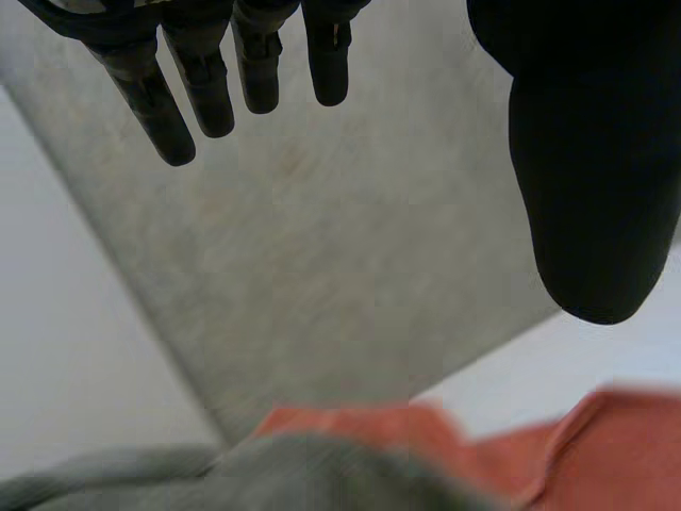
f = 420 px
Pixel (503, 205) and pixel (322, 418): which is further from the camera?
pixel (503, 205)

The orange cloth at (596, 447) and pixel (407, 178): which is further from the camera?
pixel (407, 178)

Pixel (359, 83) is how far from the orange cloth at (596, 447)? Measure in millimetres.
roughly 530 millimeters

Find the distance between pixel (138, 385) and pixel (407, 178). Measure in millimetres.
roughly 484 millimeters

Please report the distance between the lens and pixel (187, 410). Measure in millimetres.
roughly 606 millimeters

What's the camera's distance to pixel (359, 83)? Measure in millimetres.
roughly 615 millimeters

What's the range from the camera to pixel (138, 385)? Measure in millimetres.
roughly 575 millimeters

